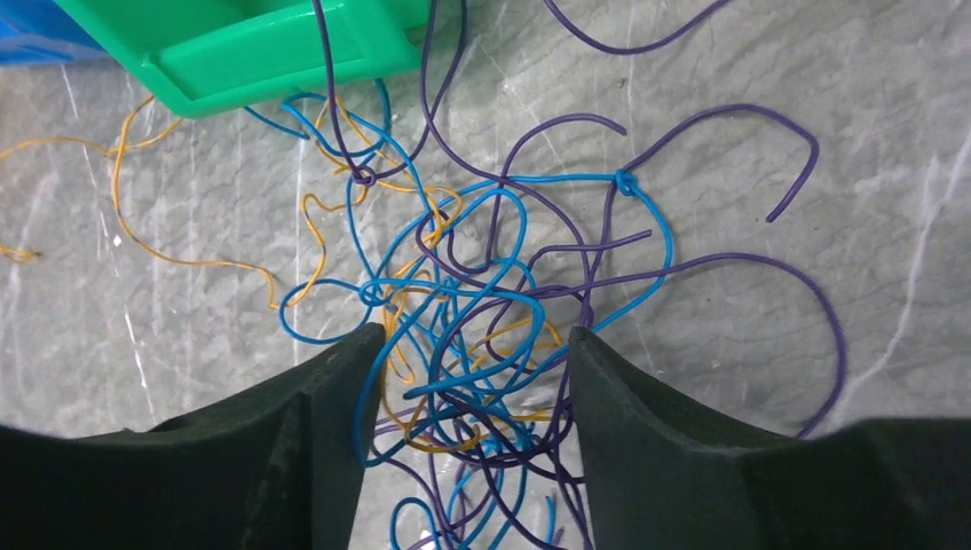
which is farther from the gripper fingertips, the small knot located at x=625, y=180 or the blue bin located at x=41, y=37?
blue bin
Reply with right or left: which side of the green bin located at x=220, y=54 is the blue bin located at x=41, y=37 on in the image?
left
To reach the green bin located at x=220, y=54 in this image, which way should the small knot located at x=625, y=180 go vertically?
up
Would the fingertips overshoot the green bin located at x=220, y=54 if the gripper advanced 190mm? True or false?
True
